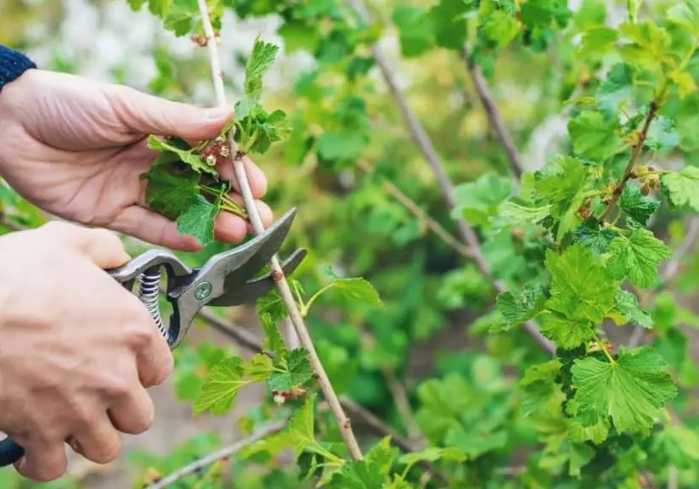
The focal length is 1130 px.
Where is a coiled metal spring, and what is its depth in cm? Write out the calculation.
Position in the image: (152, 296)
Endpoints: (146, 270), (166, 340)
Apparent size = sqrt((166 - 146)^2 + (340 - 270)^2) = 73 px
True size ≈ 3.9 cm
Depth = focal length * true size / apparent size = 1130 * 3.9 / 73 = 60.4 cm
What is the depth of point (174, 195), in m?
0.636
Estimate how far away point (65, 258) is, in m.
0.553
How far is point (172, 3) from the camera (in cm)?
65.6
